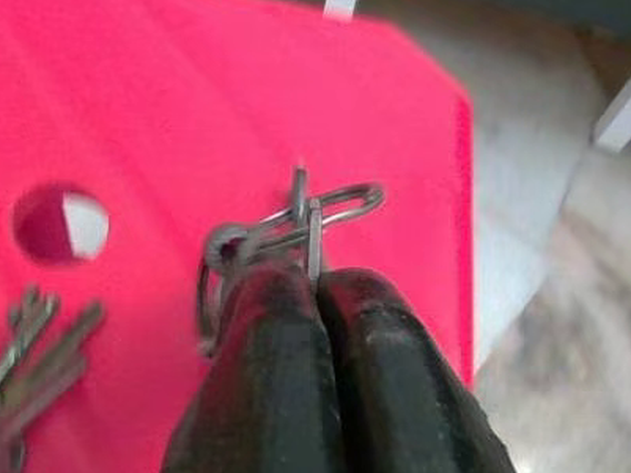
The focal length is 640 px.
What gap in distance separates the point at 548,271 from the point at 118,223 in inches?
26.44

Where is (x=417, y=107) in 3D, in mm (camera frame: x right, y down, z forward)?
(38, -49, 245)

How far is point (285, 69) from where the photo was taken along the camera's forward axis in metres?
0.243

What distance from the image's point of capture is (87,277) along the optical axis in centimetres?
18.0

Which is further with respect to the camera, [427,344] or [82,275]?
[82,275]

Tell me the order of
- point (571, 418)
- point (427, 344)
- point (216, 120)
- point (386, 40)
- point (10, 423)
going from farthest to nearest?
point (571, 418) → point (386, 40) → point (216, 120) → point (10, 423) → point (427, 344)

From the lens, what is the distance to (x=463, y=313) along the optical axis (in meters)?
0.199

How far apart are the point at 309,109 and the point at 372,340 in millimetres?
175

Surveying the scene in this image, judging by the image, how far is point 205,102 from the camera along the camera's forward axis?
0.227 metres

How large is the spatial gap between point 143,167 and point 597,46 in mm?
978

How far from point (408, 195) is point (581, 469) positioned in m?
0.538

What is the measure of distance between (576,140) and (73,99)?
2.672 ft

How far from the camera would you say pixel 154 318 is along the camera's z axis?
6.91 inches

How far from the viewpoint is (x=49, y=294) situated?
0.564 feet

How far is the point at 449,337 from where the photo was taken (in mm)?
193

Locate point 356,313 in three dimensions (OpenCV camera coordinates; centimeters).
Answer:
(0.4, 0.9, 7.4)

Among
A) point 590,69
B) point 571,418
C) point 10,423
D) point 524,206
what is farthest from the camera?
point 590,69

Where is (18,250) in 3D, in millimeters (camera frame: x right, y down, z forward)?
(-88, 4, 181)

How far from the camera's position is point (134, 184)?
0.660 feet

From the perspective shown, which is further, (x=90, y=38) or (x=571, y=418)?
(x=571, y=418)

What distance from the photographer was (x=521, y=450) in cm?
63.8

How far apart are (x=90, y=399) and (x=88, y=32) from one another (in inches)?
5.78
